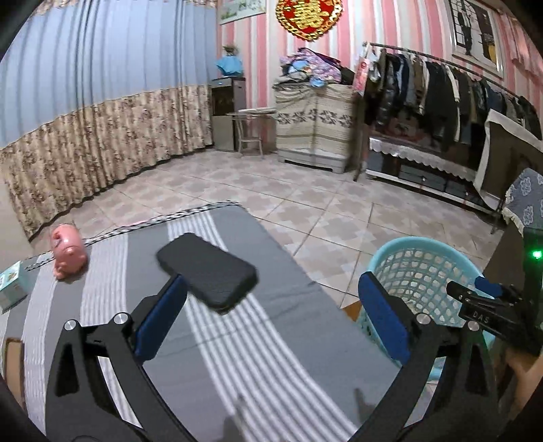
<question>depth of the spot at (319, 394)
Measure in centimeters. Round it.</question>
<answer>14</answer>
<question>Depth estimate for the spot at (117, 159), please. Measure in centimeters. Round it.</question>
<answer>180</answer>
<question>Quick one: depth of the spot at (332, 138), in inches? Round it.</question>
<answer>71</answer>
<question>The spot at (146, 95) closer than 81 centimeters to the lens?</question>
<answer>No.</answer>
